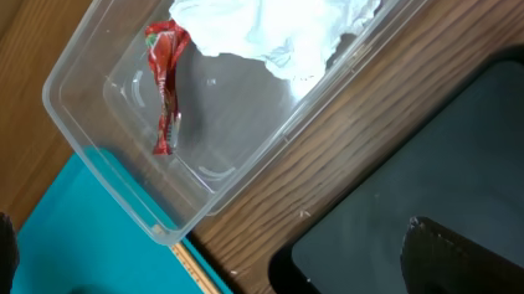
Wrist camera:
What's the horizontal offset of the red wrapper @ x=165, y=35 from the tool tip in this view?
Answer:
Something like 0.043 meters left.
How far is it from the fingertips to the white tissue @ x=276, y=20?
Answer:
The gap is 0.264 meters.
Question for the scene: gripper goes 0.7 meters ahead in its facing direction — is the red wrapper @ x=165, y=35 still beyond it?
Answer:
No
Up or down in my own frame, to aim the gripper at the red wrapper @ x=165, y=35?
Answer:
Shift down.
